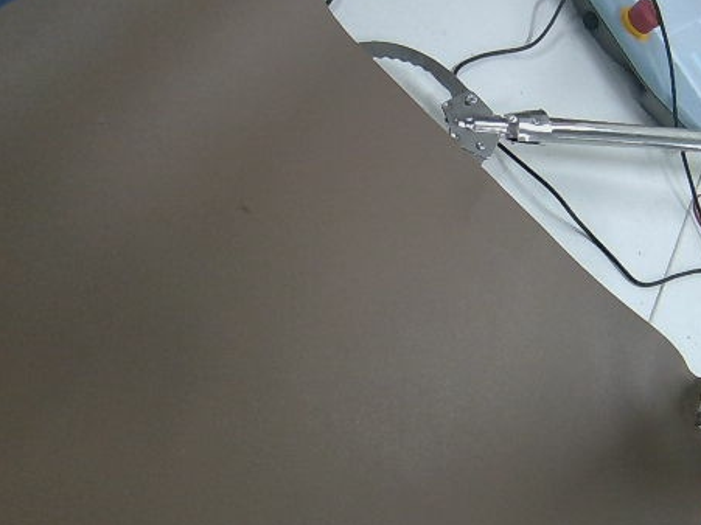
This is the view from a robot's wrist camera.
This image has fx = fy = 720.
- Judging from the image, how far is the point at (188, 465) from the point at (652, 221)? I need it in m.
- Around 0.496 metres, point to point.
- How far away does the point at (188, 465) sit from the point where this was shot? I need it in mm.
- I'd estimate 248 millimetres.
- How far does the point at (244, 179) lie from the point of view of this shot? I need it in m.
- Approximately 0.301 metres.
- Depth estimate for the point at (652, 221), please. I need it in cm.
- Approximately 61.6 centimetres.
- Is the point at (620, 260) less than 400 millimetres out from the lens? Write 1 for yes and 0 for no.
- 0
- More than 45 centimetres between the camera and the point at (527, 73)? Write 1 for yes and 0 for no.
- 1
